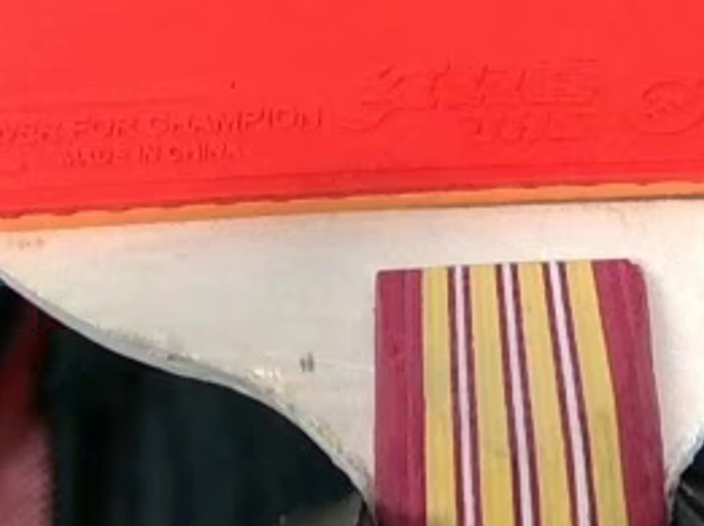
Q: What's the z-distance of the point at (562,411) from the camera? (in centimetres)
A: approx. 8.8 cm
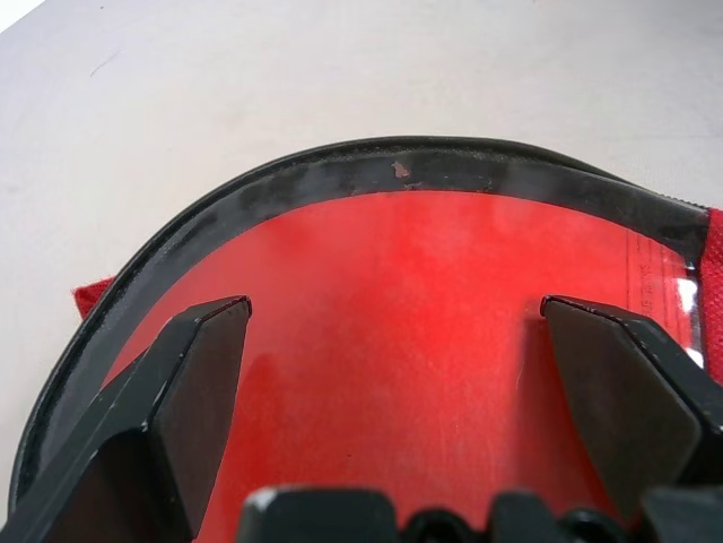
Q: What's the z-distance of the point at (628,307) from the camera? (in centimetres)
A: approx. 10.8 cm
